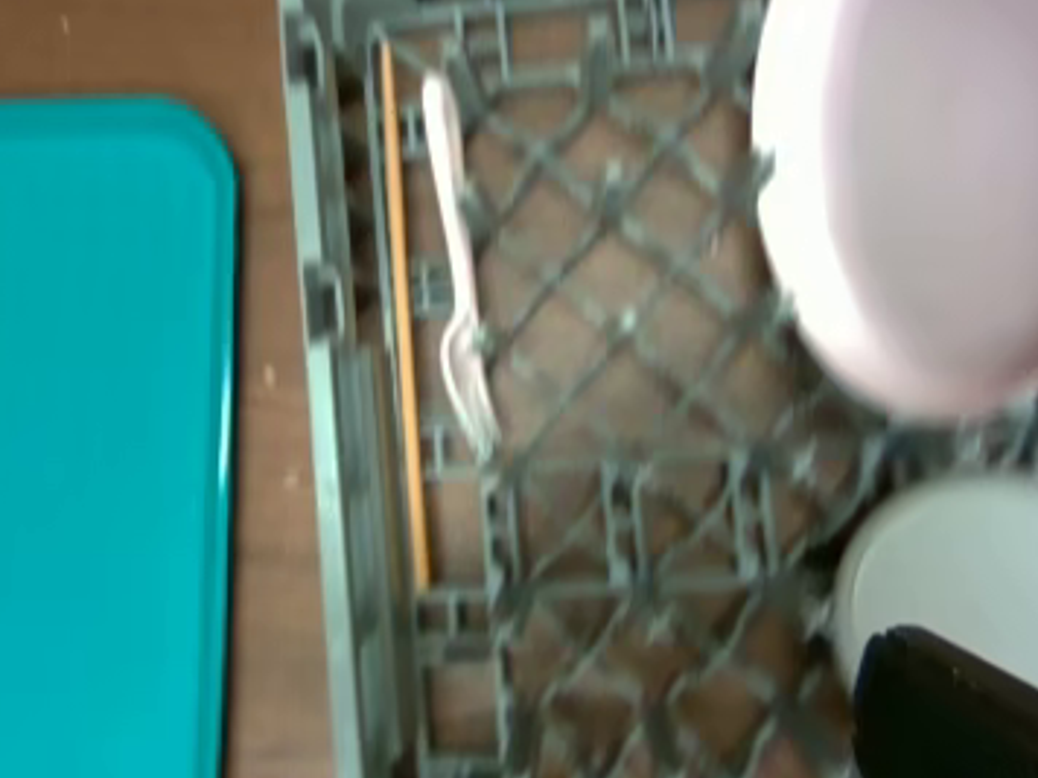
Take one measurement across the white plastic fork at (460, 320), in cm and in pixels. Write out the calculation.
Real size ≈ 16.9 cm
Opposite edges: (429, 73), (477, 455)
Size in pixels = sqrt((477 - 429)^2 + (455 - 73)^2) = 385 px
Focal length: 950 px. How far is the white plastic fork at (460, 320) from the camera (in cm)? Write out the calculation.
Depth = focal length * real size / size in pixels = 950 * 16.9 / 385 = 41.7 cm
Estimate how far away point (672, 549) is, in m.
0.40
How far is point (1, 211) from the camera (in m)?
0.47
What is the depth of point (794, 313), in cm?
35.8
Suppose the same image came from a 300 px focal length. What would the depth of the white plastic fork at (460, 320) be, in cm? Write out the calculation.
Depth = focal length * real size / size in pixels = 300 * 16.9 / 385 = 13.2 cm
